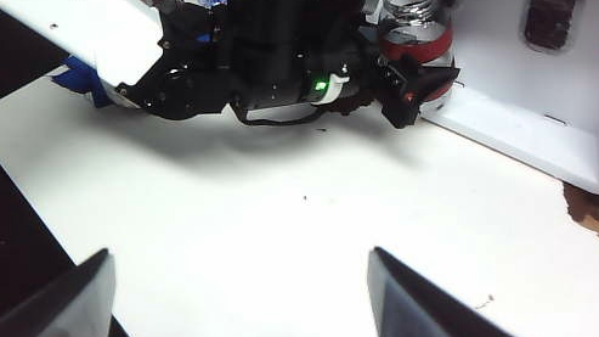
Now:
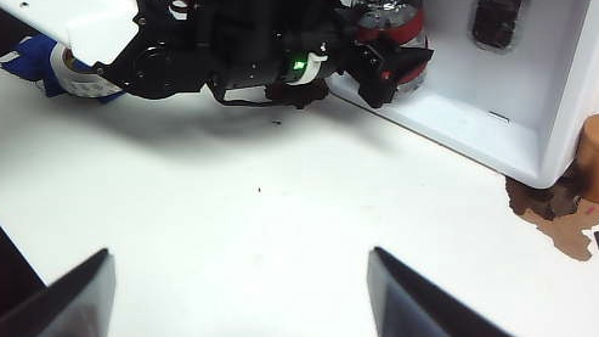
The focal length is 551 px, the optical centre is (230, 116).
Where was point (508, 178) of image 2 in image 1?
[566, 183]
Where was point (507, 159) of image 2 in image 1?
[564, 165]
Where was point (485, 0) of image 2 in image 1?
[536, 0]
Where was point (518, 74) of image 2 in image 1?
[573, 76]
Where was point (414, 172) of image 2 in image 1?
[465, 178]
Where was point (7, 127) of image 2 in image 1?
[58, 137]
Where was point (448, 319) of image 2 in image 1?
on the gripper
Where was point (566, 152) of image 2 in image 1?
out of view
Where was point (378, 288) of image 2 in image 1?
on the gripper
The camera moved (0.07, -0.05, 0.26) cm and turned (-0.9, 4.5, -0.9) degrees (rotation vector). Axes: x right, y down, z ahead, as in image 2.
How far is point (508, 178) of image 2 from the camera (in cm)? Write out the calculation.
Same point in image 1: (566, 183)
Lens distortion: small
With the camera's turn undone = (566, 183) rotated by (0.9, -4.5, 0.9) degrees = (508, 176)
Disparity in y = 176 - 178 = -2 px, too small to triangulate
Depth ≈ 51.0 cm
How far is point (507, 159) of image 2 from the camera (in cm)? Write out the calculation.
Same point in image 1: (564, 165)
Lens distortion: small
With the camera's turn undone = (564, 165) rotated by (0.9, -4.5, 0.9) degrees = (506, 159)
Disparity in x = 506 - 507 = -1 px, too small to triangulate
Depth ≈ 50.5 cm
